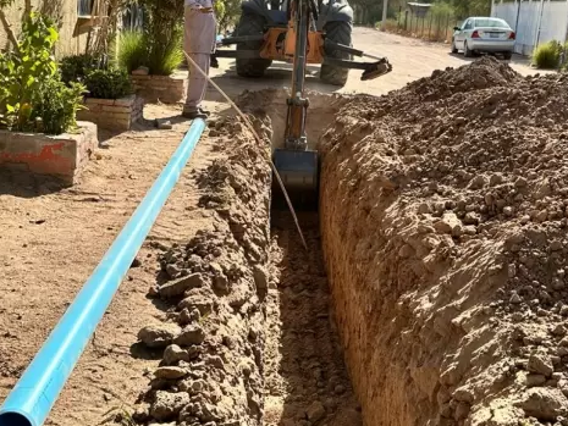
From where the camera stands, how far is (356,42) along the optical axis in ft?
108

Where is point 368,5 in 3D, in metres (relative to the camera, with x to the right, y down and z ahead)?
(7.32, -18.04, 70.85)

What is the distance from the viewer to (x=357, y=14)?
71.5 meters

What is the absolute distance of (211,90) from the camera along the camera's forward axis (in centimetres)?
1295

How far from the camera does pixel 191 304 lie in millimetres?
4454

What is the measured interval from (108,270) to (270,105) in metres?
7.27

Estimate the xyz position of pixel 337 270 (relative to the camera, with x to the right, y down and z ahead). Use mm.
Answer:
(446, 466, 6899)

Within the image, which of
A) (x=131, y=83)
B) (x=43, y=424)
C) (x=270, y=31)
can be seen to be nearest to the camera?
(x=43, y=424)

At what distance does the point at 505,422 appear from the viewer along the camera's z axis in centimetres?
289

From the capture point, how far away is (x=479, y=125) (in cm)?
683

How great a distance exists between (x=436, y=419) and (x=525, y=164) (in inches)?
102

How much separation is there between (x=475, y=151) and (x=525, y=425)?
3.56 metres

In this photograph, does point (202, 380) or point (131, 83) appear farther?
point (131, 83)

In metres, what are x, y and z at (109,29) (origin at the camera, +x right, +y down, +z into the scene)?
(-2.55, -2.68, 12.15)

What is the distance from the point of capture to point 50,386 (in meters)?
3.09

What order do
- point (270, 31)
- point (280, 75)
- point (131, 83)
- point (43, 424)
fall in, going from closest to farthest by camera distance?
1. point (43, 424)
2. point (131, 83)
3. point (270, 31)
4. point (280, 75)

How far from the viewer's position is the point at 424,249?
15.4ft

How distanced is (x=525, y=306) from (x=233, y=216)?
3.19m

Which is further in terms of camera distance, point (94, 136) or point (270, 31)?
point (270, 31)

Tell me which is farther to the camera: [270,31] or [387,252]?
[270,31]

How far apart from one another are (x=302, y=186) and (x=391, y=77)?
30.4 ft

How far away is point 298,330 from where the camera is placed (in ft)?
21.5

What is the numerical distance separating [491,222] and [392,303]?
0.74 m
